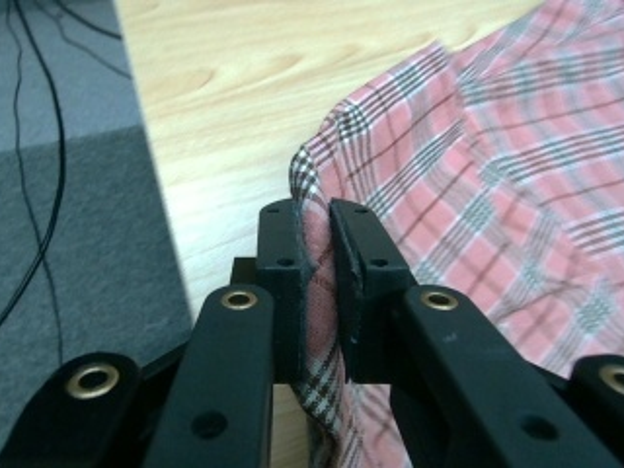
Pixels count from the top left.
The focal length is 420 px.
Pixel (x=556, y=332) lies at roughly 0.174 m from the camera.
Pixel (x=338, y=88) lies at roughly 0.232 m from the camera.
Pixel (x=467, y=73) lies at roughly 0.229 m from the camera.
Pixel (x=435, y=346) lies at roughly 0.065 m from the camera.
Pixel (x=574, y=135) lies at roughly 0.231 m from the camera.
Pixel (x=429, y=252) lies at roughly 0.181 m from the camera.
